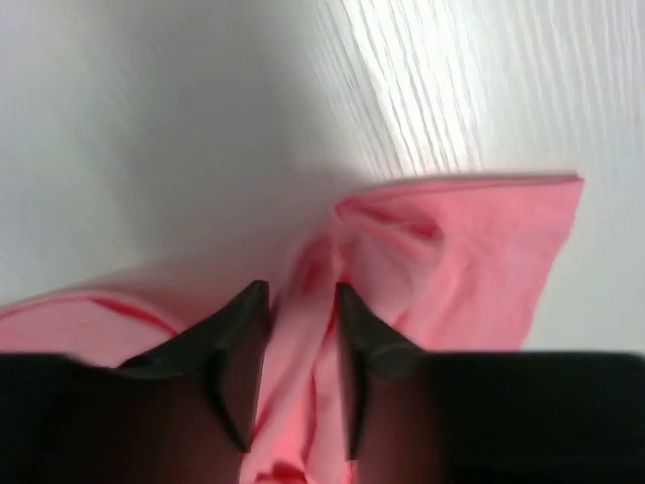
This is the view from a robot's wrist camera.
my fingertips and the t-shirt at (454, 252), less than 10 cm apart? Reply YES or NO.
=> YES
